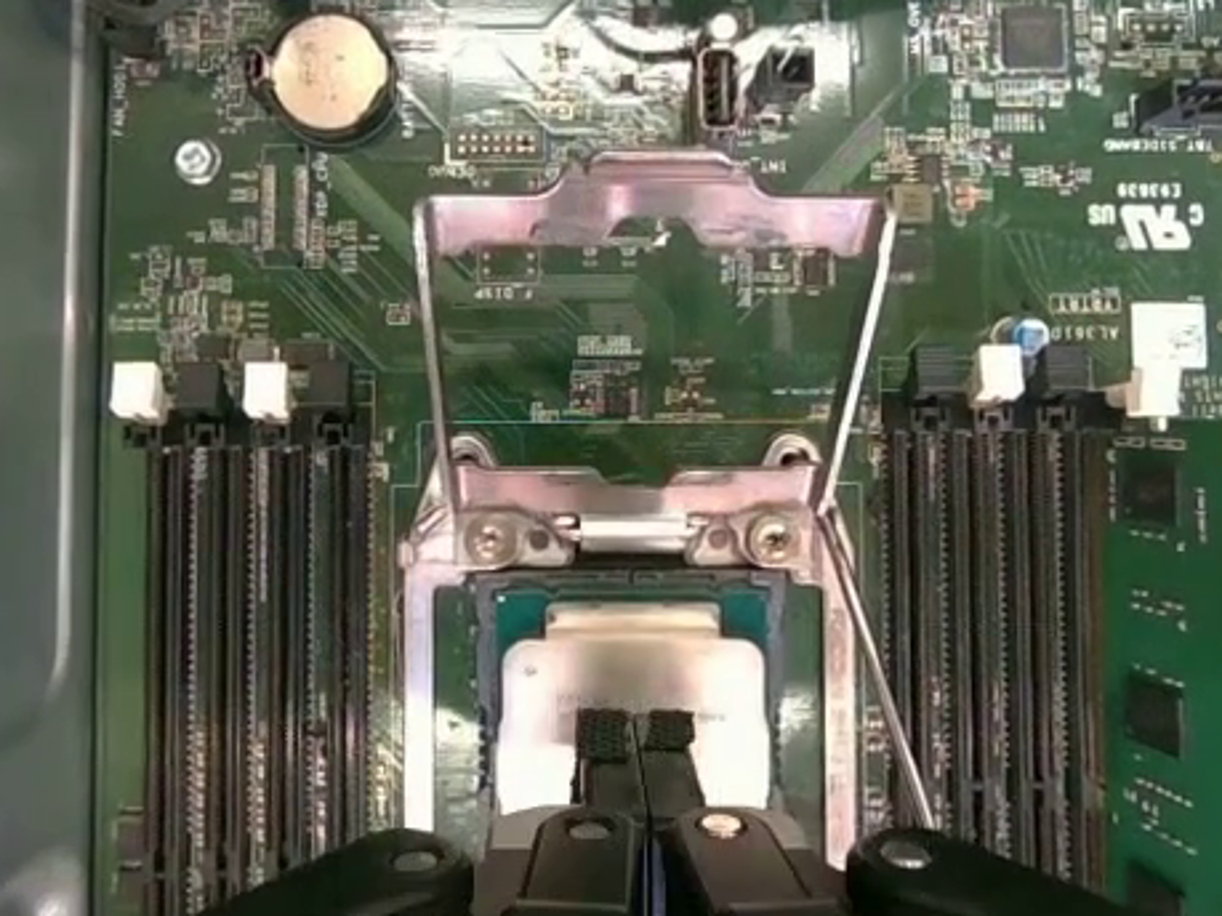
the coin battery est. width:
23 mm.
